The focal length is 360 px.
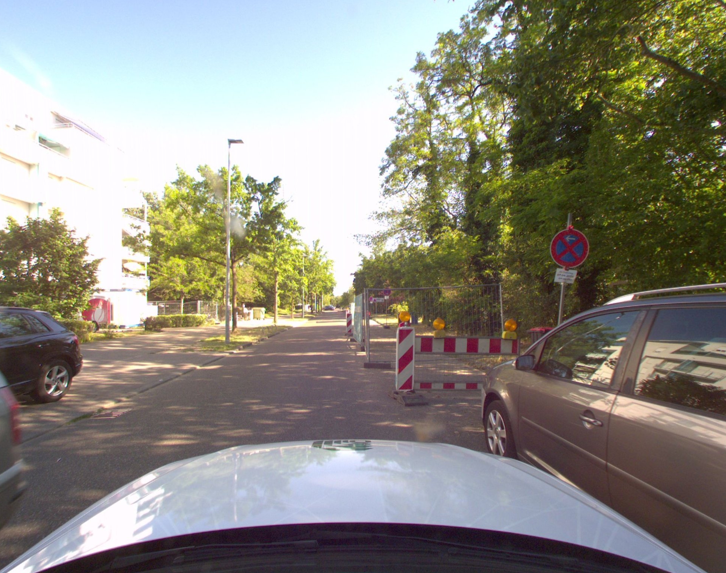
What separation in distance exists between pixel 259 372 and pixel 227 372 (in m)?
0.96

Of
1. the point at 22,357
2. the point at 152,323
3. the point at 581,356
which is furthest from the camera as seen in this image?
the point at 152,323

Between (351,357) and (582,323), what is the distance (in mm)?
8590

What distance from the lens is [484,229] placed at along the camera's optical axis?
49.3 feet

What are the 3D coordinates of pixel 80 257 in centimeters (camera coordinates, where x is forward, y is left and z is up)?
(1385, 1144, 117)

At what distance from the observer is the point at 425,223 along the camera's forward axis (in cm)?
2043

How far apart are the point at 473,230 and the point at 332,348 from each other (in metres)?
7.29

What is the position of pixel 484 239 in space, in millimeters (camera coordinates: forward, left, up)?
(14883, -4747, 1828)

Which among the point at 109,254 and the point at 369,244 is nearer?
the point at 369,244

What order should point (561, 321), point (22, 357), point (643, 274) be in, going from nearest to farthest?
point (22, 357)
point (561, 321)
point (643, 274)

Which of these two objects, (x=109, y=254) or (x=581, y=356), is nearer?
(x=581, y=356)

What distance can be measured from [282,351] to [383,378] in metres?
5.94

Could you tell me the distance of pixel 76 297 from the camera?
1539cm

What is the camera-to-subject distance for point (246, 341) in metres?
15.8

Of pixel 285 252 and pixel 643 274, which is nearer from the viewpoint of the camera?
pixel 643 274

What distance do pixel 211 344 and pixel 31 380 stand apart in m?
13.4

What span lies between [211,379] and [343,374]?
300 cm

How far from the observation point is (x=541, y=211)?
6.19 meters

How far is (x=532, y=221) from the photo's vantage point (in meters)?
6.98

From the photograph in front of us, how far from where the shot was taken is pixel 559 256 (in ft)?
19.6

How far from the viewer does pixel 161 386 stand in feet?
23.6

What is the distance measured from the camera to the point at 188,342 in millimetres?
15311

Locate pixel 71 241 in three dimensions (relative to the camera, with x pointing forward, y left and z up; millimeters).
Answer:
(14048, 11989, 1830)
